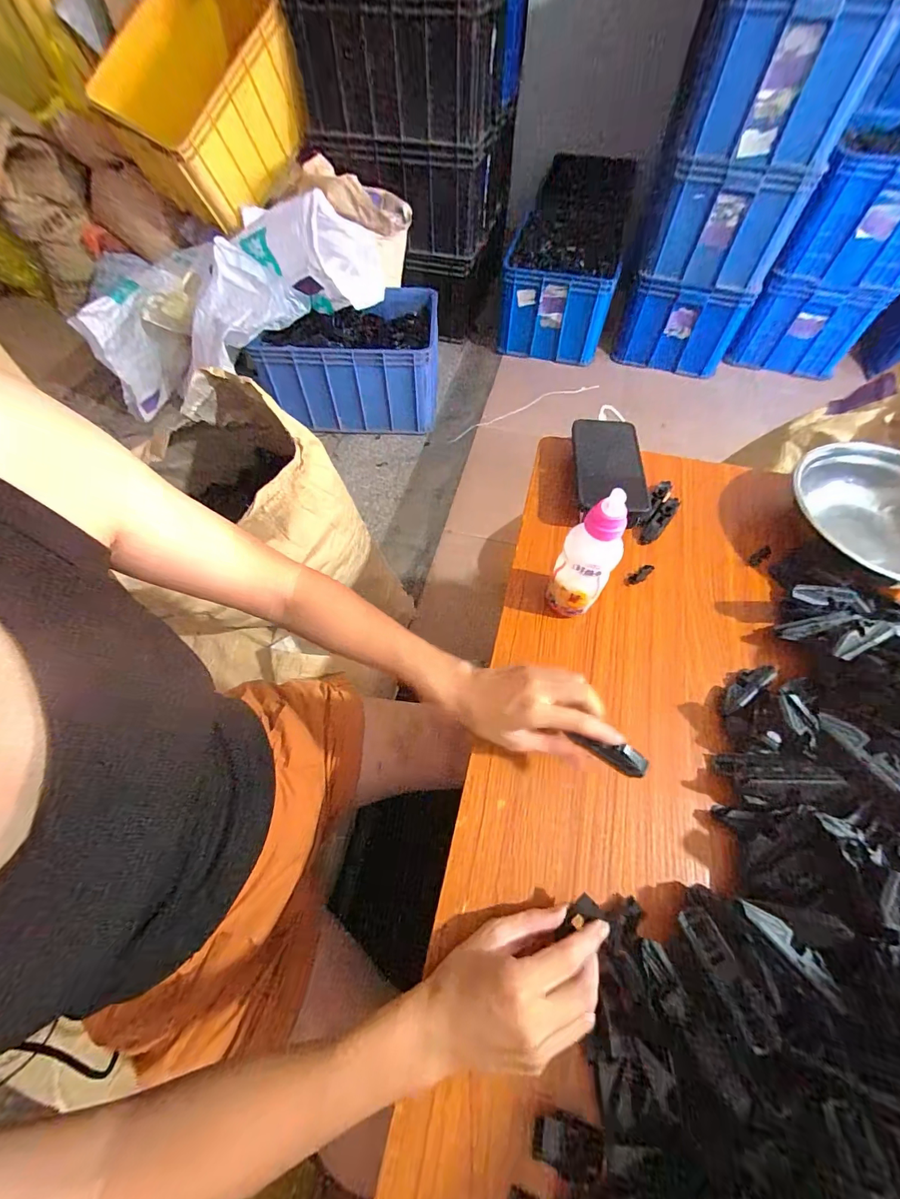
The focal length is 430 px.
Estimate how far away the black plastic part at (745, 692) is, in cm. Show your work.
Opposite edges: (722, 716), (772, 667)
Real size: about 6.7 cm
Apparent size = sqrt((772 - 722)^2 + (716 - 667)^2) = 70 px
Distance = focal length * real size / apparent size = 430 * 6.7 / 70 = 41.2 cm
